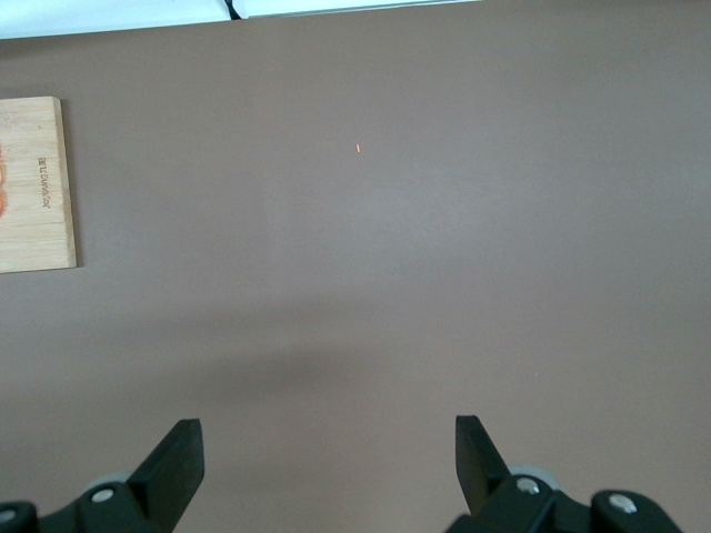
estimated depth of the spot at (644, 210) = 61.0 cm.
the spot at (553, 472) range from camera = 62.6 cm.
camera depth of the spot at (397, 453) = 62.5 cm.
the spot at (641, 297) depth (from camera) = 61.5 cm.
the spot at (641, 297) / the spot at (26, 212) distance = 87.9 cm.
